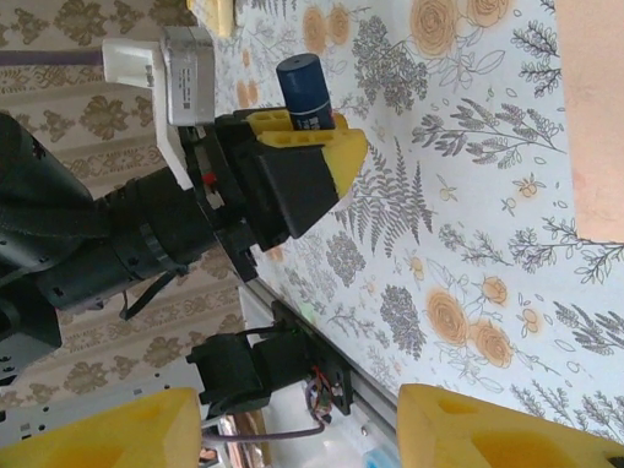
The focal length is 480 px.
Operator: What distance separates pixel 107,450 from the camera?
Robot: ~7.1 cm
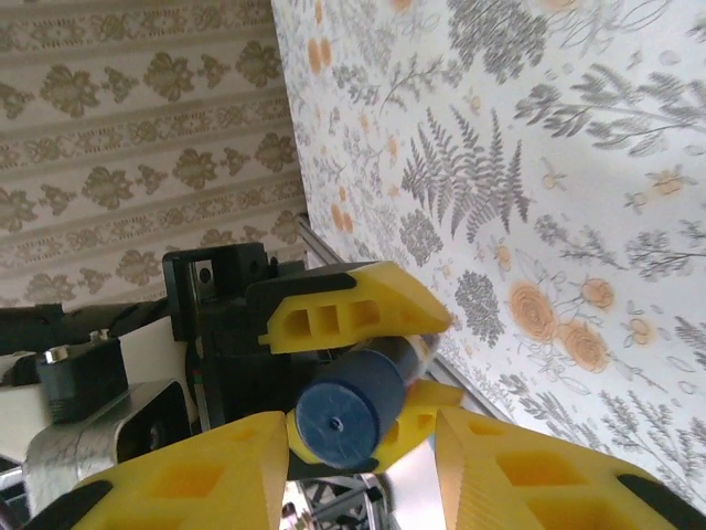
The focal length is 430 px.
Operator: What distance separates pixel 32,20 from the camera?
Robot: ~55.4 cm
